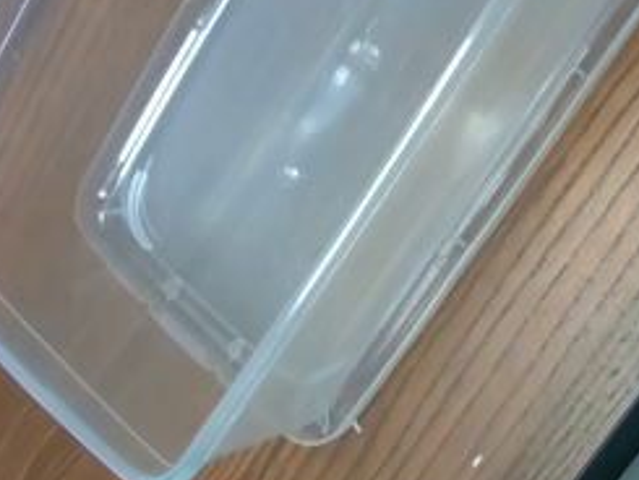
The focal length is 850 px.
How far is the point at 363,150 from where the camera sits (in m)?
0.38

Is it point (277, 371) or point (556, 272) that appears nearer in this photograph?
point (277, 371)

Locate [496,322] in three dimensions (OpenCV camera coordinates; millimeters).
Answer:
(73, 34, 346)

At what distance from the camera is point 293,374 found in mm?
312

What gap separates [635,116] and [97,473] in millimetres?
319

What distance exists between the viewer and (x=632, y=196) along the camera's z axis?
1.045 ft

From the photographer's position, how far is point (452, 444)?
0.35 meters

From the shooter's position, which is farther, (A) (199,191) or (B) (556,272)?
(A) (199,191)

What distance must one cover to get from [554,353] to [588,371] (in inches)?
0.63

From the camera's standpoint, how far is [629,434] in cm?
30.7

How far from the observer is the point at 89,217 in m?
0.47

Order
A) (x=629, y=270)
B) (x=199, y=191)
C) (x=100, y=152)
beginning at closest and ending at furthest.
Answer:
1. (x=629, y=270)
2. (x=199, y=191)
3. (x=100, y=152)

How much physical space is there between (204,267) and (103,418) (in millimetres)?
117

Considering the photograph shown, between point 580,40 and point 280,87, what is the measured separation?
0.476ft

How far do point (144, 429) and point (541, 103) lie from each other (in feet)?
0.83

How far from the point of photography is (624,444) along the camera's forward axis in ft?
1.01

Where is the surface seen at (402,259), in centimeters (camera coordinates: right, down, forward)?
(3.3, 0.8, 33.6)

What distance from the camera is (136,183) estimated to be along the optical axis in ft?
1.48

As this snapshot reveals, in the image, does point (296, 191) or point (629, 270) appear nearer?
point (629, 270)

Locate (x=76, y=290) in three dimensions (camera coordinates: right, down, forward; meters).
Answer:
(-0.120, 0.027, 0.472)

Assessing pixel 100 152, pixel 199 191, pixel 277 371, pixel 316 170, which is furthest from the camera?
pixel 100 152

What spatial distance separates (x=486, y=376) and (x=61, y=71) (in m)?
0.28

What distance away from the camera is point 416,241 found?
1.095 ft
